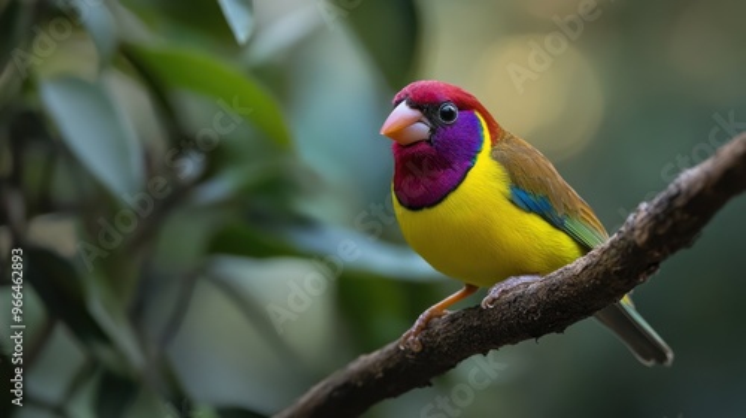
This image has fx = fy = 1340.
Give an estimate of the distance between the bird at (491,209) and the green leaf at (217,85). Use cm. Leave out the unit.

15.1

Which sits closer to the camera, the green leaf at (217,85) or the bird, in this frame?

bird

